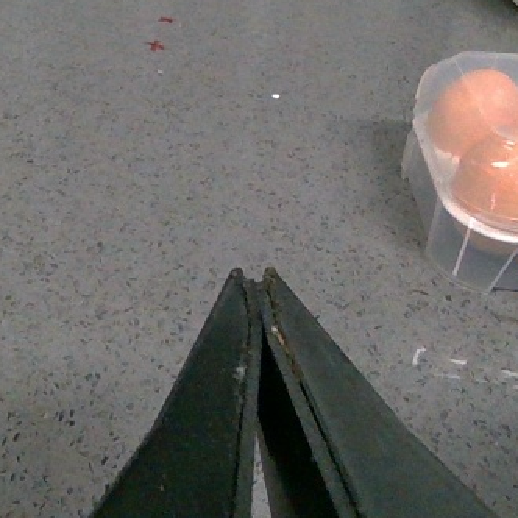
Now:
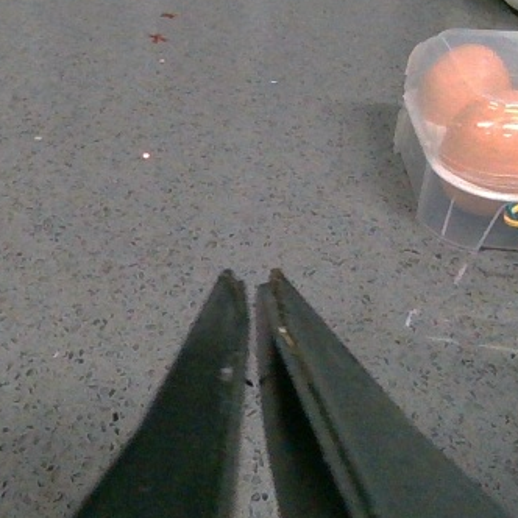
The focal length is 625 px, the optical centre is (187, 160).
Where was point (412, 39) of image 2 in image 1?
[420, 48]
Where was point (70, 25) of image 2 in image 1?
[65, 31]
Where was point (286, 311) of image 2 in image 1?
on the gripper
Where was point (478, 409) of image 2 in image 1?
[491, 478]
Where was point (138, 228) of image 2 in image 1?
[133, 267]
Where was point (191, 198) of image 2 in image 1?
[189, 232]
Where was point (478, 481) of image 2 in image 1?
on the gripper
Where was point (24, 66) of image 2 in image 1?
[16, 78]
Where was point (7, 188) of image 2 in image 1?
out of view
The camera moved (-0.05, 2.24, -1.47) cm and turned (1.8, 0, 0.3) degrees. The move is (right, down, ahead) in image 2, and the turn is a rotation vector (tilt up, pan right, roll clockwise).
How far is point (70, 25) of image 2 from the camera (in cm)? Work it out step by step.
Match in image 1: (65, 31)
Lens distortion: small
Without the rotation = (65, 31) rotated by (-1.8, 0, -0.3) degrees = (65, 52)
Parallax in y = 52 - 25 = 27 px
Pixels from centre = 52 - 160 = -108 px
Depth = (focal length · move down - pixels from centre · move ahead) / parallax = (625 · 2.24 - (-108) · (-1.47)) / 27 = (1400 - 158.76) / 27 = 1241.24 / 27 = 46.0 cm
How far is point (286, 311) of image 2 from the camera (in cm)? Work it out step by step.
Match in image 1: it moves with the camera, so can't triangulate
Depth ≈ 8.7 cm
